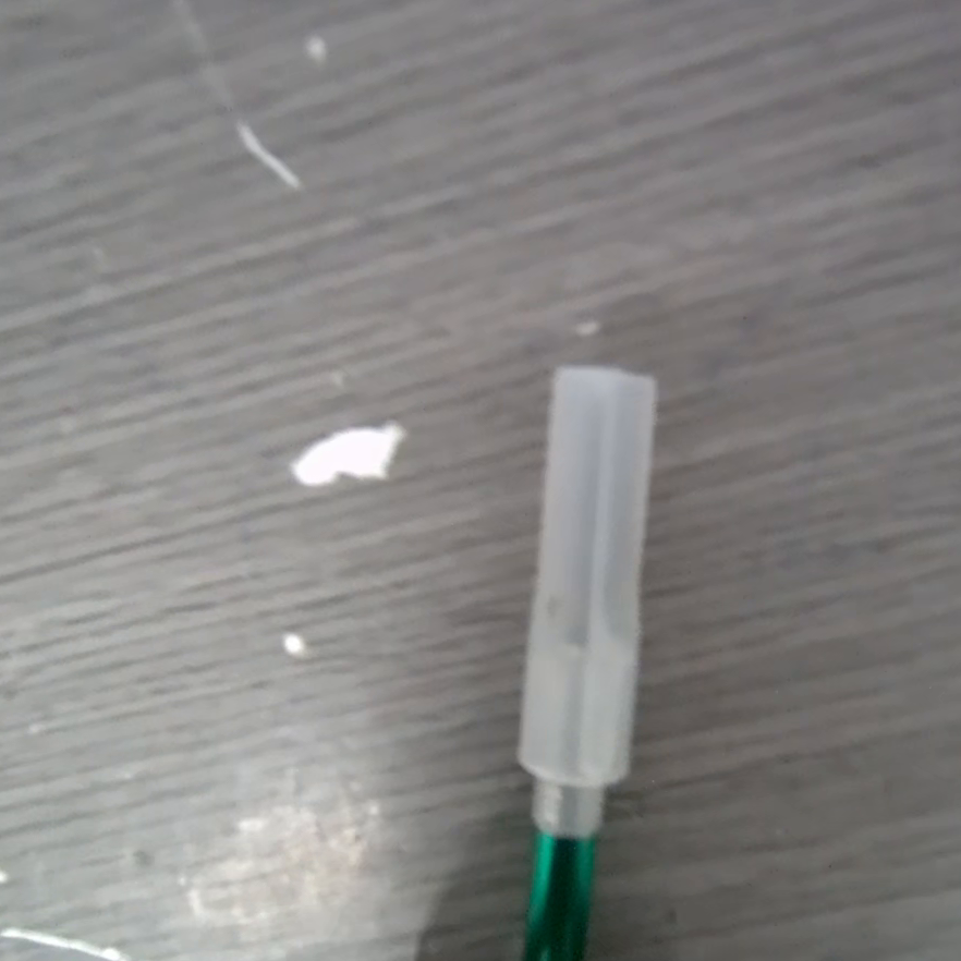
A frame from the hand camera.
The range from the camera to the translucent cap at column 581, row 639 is eight centimetres.
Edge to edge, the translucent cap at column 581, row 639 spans one centimetre.
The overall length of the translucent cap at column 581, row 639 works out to five centimetres.
